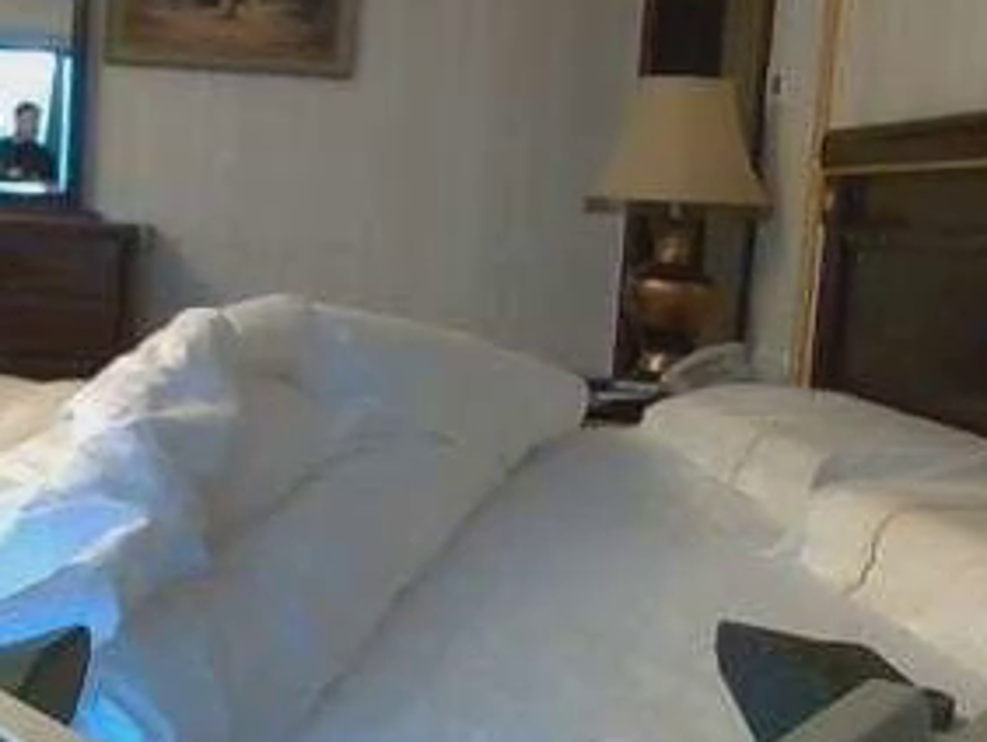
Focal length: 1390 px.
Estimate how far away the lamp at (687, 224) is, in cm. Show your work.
True size ≈ 54.6 cm
Endpoints: (652, 79), (709, 314)
Size in pixels = sqrt((709 - 652)^2 + (314 - 79)^2) = 242 px
Depth = focal length * true size / size in pixels = 1390 * 54.6 / 242 = 313.6 cm
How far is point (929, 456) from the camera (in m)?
1.905
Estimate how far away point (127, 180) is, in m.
4.326
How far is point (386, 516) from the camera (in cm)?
138.1
